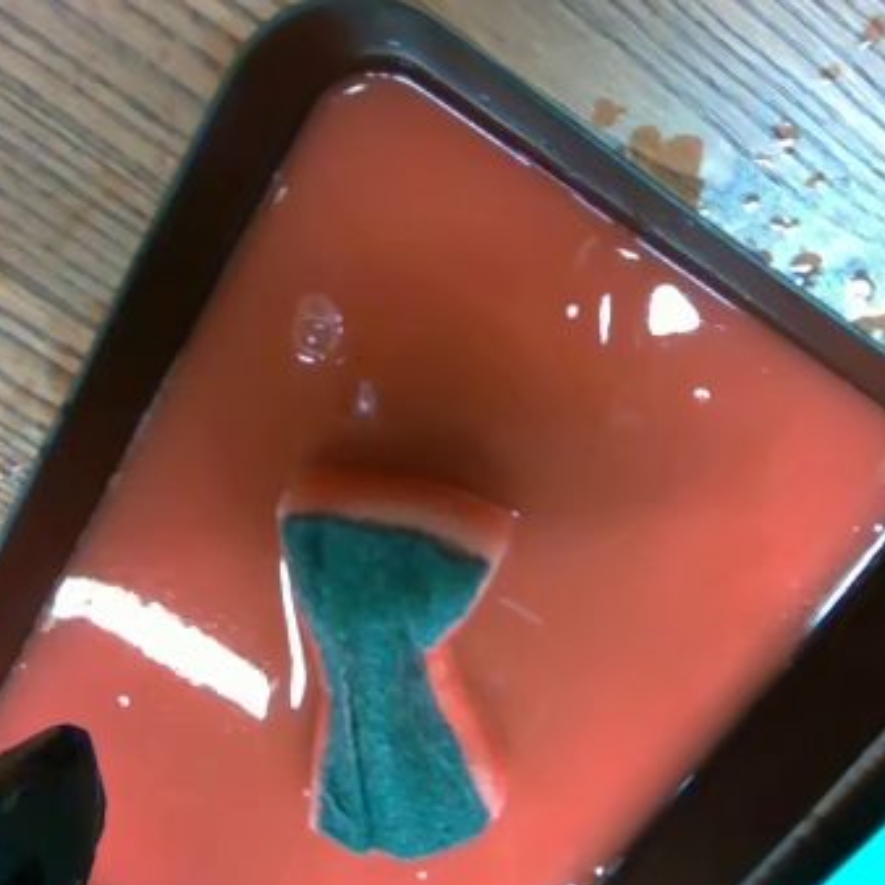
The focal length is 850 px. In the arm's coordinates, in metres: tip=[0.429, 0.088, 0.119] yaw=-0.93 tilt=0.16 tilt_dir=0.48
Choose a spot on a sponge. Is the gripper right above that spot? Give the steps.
Sponge: pixel (391, 538)
Going straight down, the gripper lands at: (497, 469)
Offset right in the image ≈ -0.023 m
Offset up in the image ≈ -0.009 m
Image right, in the arm's axes = (cos(yaw), sin(yaw)) = (cos(-0.93), sin(-0.93)) = (0.598, -0.802)
Image up, in the arm's axes = (-sin(yaw), cos(yaw)) = (0.802, 0.598)
Move = offset right × image right + offset up × image up = -0.023 × (0.598, -0.802) + (-0.009) × (0.802, 0.598) = (-0.021, 0.013) m
Target = tip + move = (0.429, 0.088) + (-0.021, 0.013) = (0.408, 0.101) m
Distance to move = √((-0.021)² + 0.013²) = 0.025 m
Lined up (within 0.02 m)? 0.025 ≥ 0.02, so no
